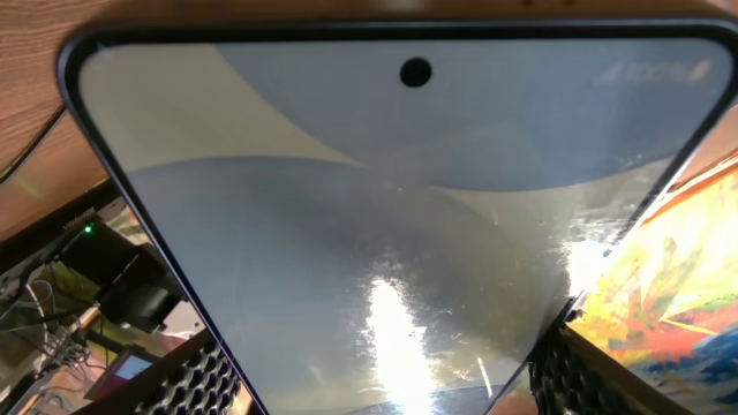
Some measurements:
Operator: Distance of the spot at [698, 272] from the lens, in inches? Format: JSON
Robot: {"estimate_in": 38.1}
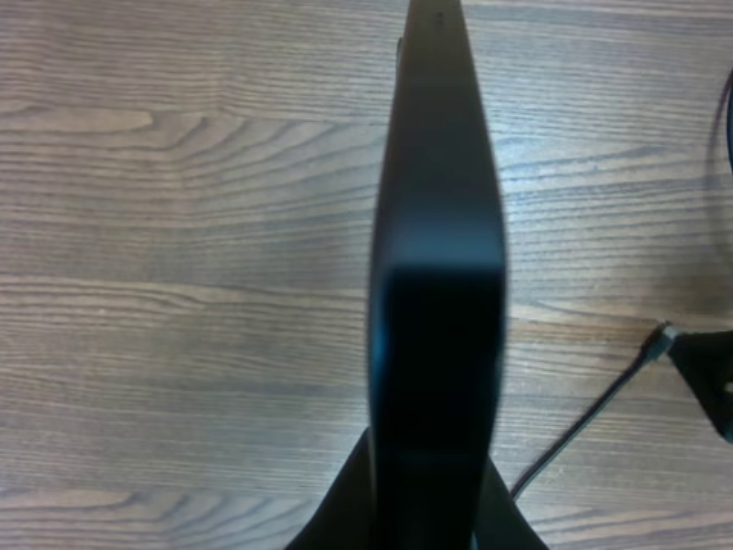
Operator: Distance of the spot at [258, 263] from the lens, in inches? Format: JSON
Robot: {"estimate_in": 14.6}
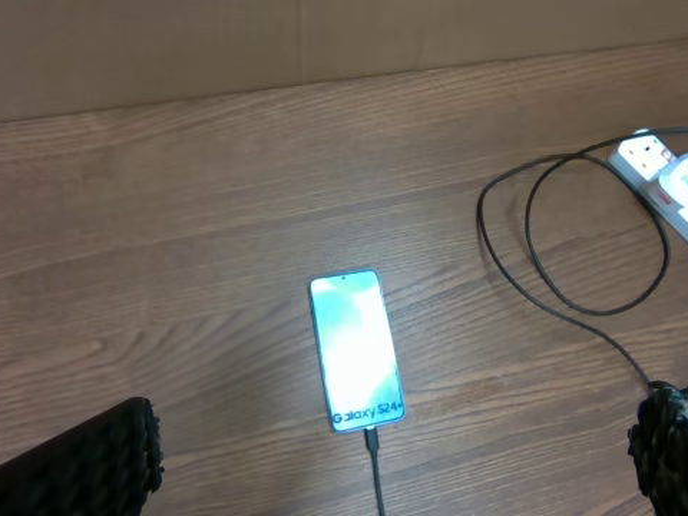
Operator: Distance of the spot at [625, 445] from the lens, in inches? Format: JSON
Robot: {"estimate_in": 18.9}
